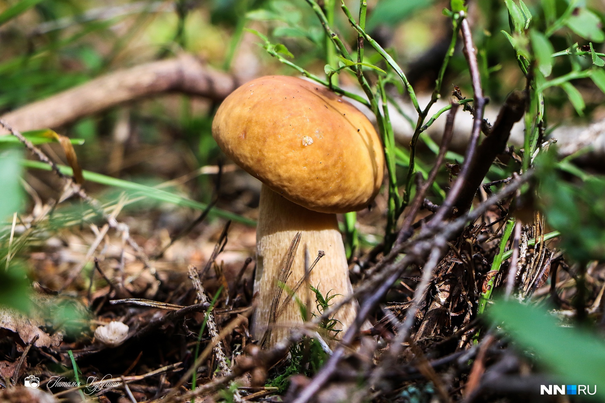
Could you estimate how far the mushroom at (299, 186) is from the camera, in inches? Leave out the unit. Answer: 8.0
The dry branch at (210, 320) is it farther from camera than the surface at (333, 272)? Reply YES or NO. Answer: NO
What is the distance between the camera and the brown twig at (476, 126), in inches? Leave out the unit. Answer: 7.0
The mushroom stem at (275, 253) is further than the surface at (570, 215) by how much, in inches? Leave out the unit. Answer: 3.7
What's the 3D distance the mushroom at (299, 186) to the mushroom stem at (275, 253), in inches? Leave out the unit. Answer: 1.9
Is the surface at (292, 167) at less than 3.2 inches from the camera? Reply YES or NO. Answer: NO
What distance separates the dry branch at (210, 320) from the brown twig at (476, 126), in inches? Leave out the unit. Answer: 5.1
